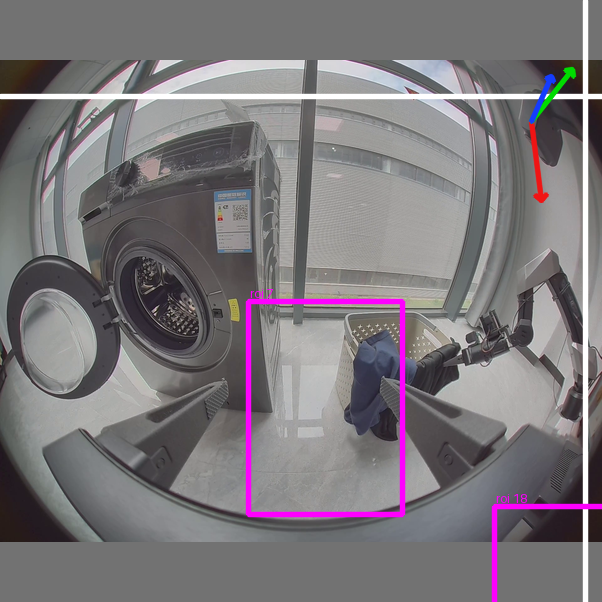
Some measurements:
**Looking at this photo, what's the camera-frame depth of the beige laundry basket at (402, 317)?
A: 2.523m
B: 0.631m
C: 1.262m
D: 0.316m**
B: 0.631m

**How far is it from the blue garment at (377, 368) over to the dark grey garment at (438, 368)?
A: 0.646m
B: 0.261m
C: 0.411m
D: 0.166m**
B: 0.261m

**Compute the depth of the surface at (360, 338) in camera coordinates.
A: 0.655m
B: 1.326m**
A: 0.655m

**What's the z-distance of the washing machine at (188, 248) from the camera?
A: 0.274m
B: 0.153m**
A: 0.274m

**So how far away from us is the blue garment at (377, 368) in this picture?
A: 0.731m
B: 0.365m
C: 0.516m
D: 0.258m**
B: 0.365m

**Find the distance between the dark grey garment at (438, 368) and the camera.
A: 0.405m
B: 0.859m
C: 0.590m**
A: 0.405m

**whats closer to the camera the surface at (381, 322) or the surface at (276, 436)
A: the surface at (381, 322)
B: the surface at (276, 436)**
B: the surface at (276, 436)

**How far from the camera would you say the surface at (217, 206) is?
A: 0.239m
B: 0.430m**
A: 0.239m

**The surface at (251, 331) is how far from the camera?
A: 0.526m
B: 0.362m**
B: 0.362m

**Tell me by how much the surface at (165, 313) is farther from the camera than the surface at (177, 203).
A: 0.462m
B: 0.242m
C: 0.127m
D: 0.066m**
B: 0.242m

